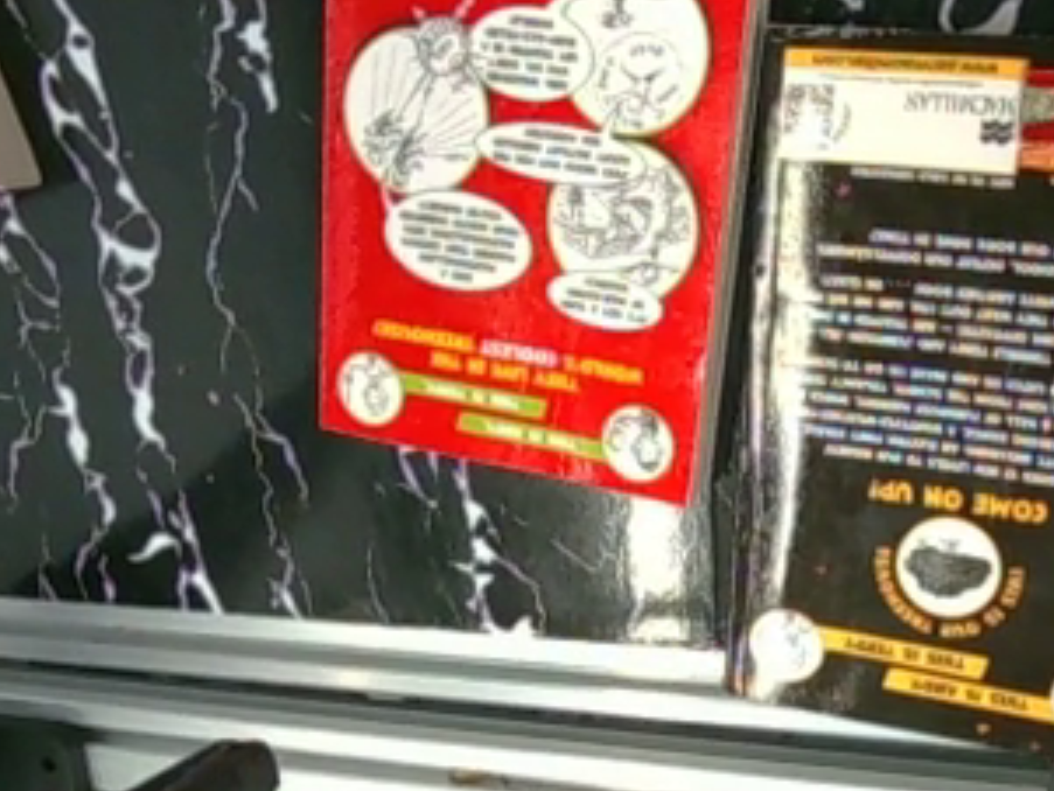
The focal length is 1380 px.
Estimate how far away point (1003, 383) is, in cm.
37.2
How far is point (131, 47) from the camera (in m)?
0.441
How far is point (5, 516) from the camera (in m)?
0.524
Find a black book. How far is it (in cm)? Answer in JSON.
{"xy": [1003, 225], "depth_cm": 35.8}
